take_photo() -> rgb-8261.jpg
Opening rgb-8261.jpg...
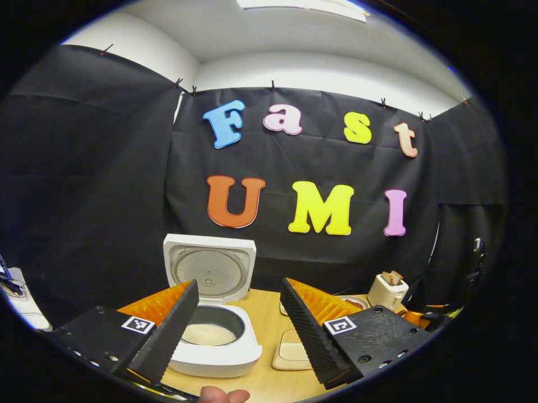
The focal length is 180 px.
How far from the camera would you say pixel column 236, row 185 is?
0.895 metres
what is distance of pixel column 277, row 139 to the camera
0.899 metres
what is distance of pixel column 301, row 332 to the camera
0.082 metres
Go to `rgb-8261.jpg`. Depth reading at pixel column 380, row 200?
0.822 metres
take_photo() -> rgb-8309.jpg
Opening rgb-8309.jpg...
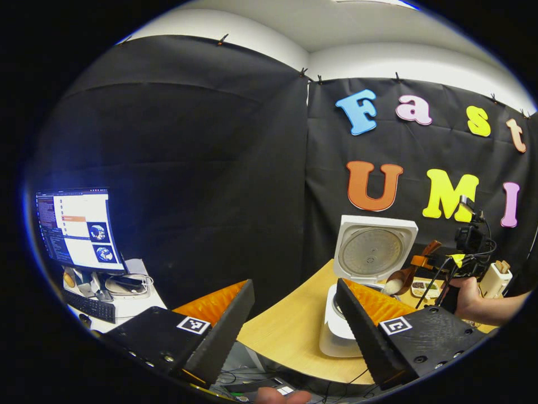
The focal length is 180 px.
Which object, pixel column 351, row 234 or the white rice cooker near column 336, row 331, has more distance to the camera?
Pixel column 351, row 234
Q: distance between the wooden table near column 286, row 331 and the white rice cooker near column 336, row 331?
0.200 metres
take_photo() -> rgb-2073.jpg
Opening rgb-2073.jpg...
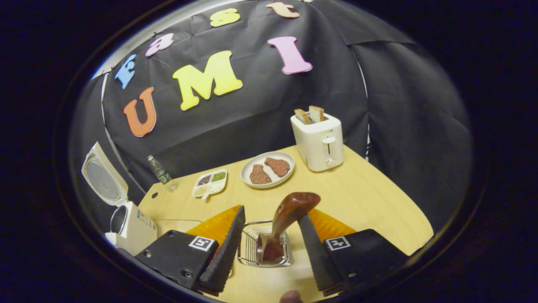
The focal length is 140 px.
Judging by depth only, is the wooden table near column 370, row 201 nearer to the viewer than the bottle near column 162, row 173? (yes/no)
Yes
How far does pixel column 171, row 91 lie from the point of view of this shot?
0.527 metres
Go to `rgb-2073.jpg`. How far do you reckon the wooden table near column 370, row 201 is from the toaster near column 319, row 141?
0.233 metres
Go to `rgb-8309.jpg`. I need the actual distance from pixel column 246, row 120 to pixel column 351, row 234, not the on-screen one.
0.686 metres
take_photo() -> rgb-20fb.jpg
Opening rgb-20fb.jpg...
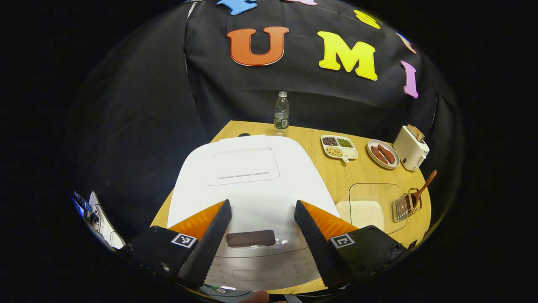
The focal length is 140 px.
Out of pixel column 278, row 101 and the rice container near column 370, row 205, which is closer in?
The rice container near column 370, row 205
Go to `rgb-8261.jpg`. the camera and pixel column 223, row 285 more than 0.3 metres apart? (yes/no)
Yes
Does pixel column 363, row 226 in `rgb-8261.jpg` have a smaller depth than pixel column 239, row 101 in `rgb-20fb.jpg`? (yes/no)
No
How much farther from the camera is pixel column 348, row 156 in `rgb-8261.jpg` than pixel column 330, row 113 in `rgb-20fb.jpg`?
0.259 metres
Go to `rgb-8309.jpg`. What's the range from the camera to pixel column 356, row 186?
0.869 metres
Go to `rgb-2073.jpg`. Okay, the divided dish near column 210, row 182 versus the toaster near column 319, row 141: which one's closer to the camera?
The toaster
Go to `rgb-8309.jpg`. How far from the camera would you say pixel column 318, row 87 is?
0.960 metres
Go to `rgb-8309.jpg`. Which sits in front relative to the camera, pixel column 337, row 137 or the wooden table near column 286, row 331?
The wooden table near column 286, row 331
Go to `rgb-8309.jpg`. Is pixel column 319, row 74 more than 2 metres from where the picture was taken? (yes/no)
No
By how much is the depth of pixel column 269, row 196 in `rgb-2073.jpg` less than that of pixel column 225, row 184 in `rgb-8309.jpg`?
0.346 metres
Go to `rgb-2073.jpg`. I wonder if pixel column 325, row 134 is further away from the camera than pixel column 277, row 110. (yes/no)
No
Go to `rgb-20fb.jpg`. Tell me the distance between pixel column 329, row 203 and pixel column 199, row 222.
0.149 metres
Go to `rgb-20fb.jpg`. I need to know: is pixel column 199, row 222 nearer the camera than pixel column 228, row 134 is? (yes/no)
Yes
